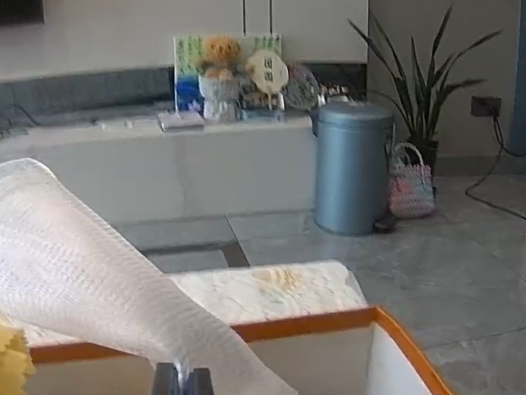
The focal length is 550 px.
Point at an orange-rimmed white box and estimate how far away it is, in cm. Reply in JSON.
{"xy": [421, 379], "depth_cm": 31.8}
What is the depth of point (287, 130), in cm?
174.1
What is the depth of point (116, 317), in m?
0.154
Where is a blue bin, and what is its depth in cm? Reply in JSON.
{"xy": [352, 167], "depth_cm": 160.0}
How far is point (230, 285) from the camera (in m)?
0.640
